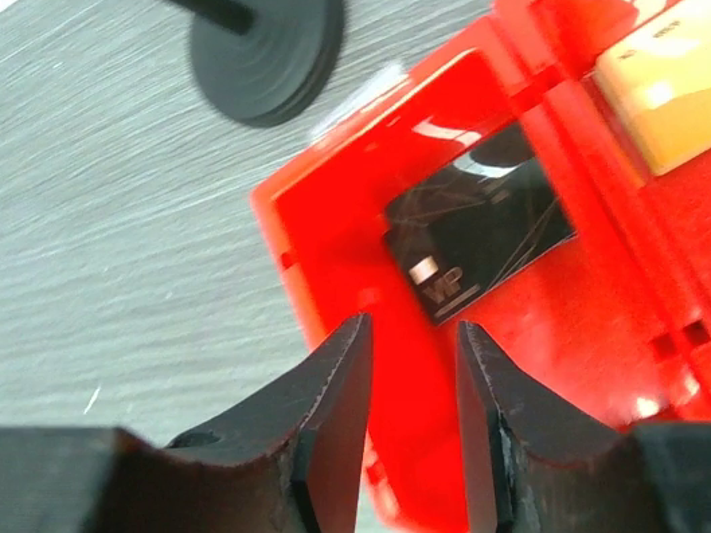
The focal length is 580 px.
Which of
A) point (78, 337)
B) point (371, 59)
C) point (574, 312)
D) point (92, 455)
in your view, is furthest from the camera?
point (78, 337)

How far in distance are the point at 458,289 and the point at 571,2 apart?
13.0 cm

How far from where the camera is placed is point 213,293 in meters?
0.376

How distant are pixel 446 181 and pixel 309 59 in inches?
4.25

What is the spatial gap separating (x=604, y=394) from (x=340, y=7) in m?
0.241

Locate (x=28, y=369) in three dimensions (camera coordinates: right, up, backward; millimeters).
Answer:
(-256, -82, -489)

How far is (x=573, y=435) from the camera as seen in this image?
0.073 meters

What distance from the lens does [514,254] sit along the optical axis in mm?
255

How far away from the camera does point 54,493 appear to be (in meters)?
0.034

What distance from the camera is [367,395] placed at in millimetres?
151

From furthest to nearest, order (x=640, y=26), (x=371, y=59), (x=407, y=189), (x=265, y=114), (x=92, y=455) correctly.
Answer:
(x=265, y=114), (x=371, y=59), (x=407, y=189), (x=640, y=26), (x=92, y=455)

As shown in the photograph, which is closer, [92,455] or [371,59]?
[92,455]

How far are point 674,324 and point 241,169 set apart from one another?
0.272m

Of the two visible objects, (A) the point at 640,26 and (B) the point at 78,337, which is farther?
(B) the point at 78,337

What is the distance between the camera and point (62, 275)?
0.465m

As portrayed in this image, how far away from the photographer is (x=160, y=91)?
407 mm

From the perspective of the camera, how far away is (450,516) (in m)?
0.229

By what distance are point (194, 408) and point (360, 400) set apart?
27.2cm

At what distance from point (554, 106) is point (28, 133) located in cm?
45.7

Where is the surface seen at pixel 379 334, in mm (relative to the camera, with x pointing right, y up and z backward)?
(11, -30, -254)

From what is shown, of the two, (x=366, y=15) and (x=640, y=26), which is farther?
(x=366, y=15)

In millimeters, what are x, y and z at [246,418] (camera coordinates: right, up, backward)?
(-15, -22, -86)

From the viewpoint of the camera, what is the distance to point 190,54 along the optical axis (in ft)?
1.204
